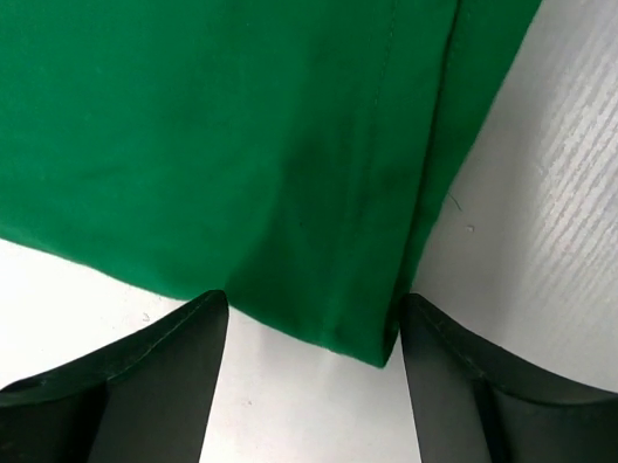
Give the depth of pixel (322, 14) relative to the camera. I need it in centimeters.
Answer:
Maybe 11.8 centimeters.
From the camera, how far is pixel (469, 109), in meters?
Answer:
I'd say 0.118 meters.
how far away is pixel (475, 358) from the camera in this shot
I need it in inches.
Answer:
It's 3.4 inches away.
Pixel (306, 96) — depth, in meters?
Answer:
The camera is 0.127 meters from pixel (306, 96).
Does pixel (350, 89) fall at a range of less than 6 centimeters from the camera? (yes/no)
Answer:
No
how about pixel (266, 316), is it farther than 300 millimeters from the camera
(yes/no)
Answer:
No
